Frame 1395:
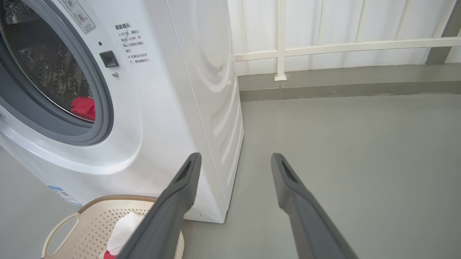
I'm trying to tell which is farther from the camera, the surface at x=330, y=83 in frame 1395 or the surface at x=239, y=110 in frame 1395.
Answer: The surface at x=330, y=83 in frame 1395
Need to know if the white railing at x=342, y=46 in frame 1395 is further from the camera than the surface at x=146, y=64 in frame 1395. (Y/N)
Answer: Y
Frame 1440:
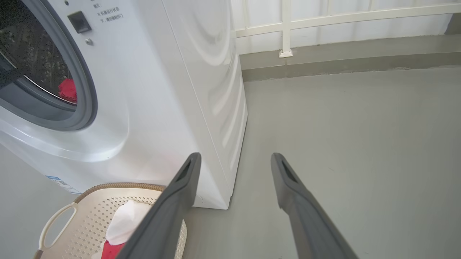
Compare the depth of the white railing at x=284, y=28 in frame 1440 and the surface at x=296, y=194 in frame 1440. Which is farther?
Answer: The white railing at x=284, y=28 in frame 1440
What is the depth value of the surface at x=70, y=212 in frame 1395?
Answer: 66.4 cm
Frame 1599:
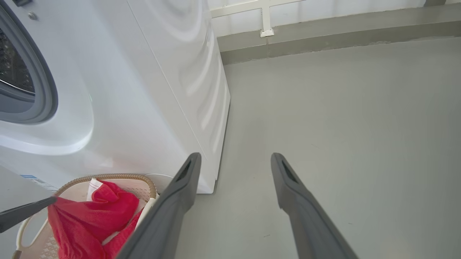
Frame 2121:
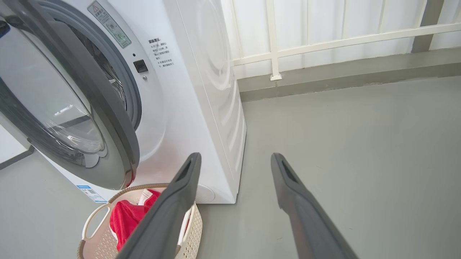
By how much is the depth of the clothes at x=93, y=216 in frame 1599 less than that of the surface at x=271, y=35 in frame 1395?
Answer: 71.7 cm
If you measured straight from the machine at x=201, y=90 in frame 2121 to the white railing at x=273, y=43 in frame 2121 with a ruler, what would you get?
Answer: 97.7 cm
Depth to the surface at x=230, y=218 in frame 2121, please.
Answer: 57.5 cm
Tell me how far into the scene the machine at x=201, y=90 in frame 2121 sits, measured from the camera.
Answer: 38.3 cm
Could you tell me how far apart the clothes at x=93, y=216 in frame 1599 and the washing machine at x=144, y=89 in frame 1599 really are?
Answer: 31.1 cm
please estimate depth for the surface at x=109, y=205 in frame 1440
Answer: 50.0 cm
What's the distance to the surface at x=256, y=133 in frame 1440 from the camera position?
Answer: 73.3 cm
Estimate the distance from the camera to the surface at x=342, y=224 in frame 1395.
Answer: 47.6 cm
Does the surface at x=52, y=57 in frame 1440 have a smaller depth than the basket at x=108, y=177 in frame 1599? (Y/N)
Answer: N
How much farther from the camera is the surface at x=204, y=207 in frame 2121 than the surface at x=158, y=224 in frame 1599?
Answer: 56.5 cm
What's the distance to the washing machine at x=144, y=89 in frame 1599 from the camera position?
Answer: 23.7 cm
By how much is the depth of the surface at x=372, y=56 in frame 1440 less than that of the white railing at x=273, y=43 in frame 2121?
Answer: 26.3 cm
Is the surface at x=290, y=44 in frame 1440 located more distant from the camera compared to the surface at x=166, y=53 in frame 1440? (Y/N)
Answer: Y
